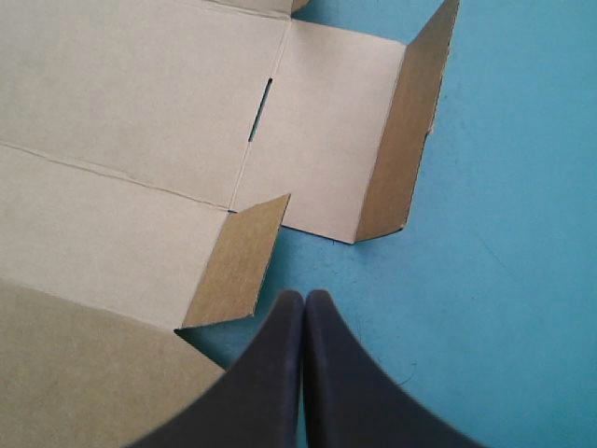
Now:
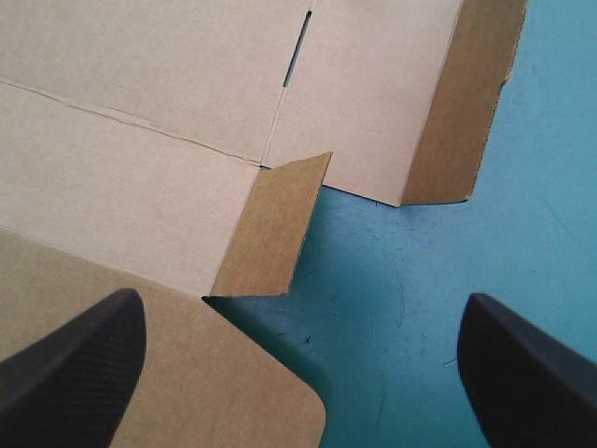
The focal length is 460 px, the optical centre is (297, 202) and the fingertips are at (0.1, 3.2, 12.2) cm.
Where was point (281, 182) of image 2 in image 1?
[247, 222]
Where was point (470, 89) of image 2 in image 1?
[404, 140]
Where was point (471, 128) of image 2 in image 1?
[405, 171]
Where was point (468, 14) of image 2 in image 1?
[404, 81]
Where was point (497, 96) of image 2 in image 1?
[423, 144]
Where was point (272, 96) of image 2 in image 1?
[239, 150]
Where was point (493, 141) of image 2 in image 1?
[431, 185]
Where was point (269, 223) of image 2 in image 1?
[236, 258]
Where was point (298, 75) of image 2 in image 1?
[262, 131]
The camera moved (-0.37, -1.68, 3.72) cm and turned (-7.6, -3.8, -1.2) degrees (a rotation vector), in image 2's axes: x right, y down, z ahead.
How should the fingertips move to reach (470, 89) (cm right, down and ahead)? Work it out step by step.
In image 1: (404, 140)
Lens distortion: small
Corrected for the turn = (404, 140) rotated by (7.6, 3.8, 1.2) degrees = (442, 77)
Disparity in x = 442 − 470 = -28 px
Pixels from centre = 442 − 297 = 145 px
Depth = (focal length × move right − pixels from centre × move ahead) ÷ disparity = (460 × (-0.37) − 145 × 3.72) ÷ (-28) = (-170.2 − 539.4) ÷ (-28) = -709.6 ÷ (-28) = 25.3 cm
Right of the camera = (x − centre x) × depth ÷ focal length = (470 − 297) × 25.3 ÷ 460 = 9.5 cm
Down from the camera = (y − centre y) × depth ÷ focal length = (89 − 202) × 25.3 ÷ 460 = -6.2 cm
From the fingertips = (right, down, depth) − fingertips = (9.5, -6.2, 25.3) − (0.1, 3.2, 12.2) = (9.4, -9.4, 13.1) cm
Is that point where the fingertips would close? no
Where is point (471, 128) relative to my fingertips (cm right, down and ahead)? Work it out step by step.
In image 1: (405, 171)
Lens distortion: small
Corrected for the turn = (405, 171) rotated by (7.6, 3.8, 1.2) degrees = (441, 110)
Disparity in x = 441 − 471 = -30 px
Pixels from centre = 441 − 297 = 144 px
Depth = (focal length × move right − pixels from centre × move ahead) ÷ disparity = (460 × (-0.37) − 144 × 3.72) ÷ (-30) = (-170.2 − 535.68) ÷ (-30) = -705.88 ÷ (-30) = 23.5 cm
Right of the camera = (x − centre x) × depth ÷ focal length = (471 − 297) × 23.5 ÷ 460 = 8.9 cm
Down from the camera = (y − centre y) × depth ÷ focal length = (128 − 202) × 23.5 ÷ 460 = -3.8 cm
From the fingertips = (right, down, depth) − fingertips = (8.9, -3.8, 23.5) − (0.1, 3.2, 12.2) = (8.8, -7.0, 11.3) cm
Is that point where the fingertips would close? no
